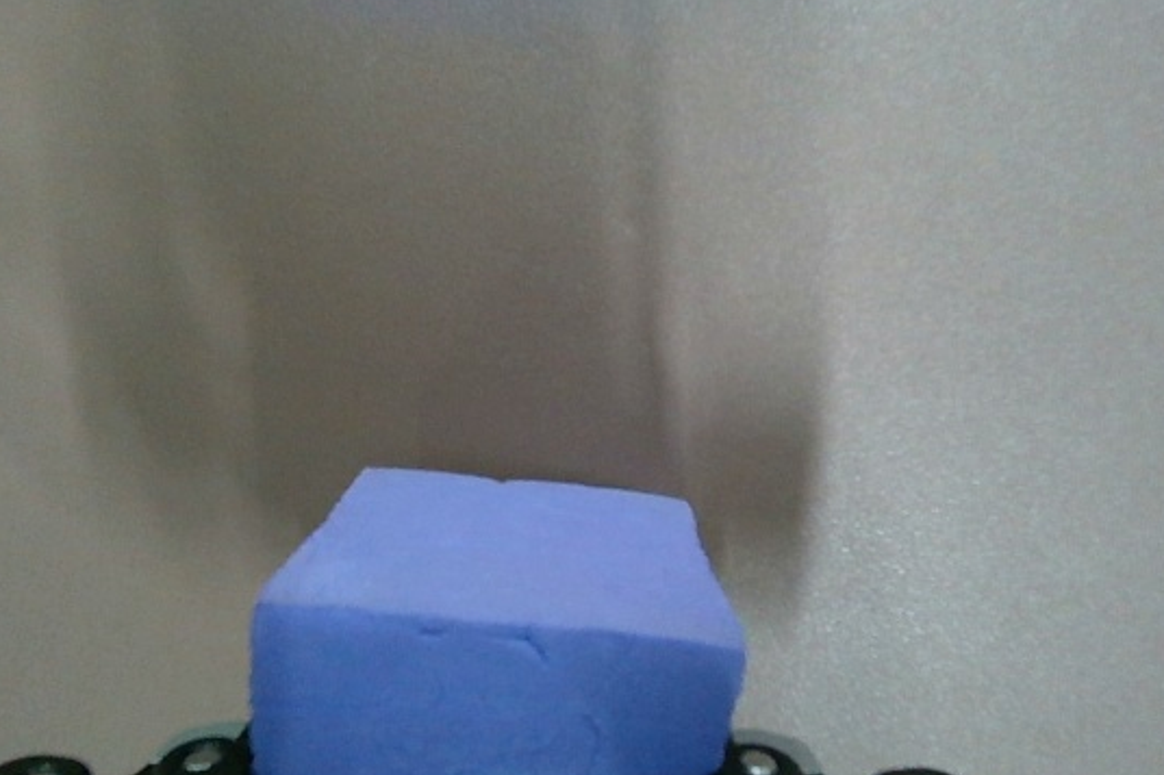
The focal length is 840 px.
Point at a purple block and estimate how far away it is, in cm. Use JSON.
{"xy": [498, 665], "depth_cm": 10.2}
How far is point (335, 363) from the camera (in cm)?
16.4
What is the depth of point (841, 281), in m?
0.147
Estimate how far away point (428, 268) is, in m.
0.157
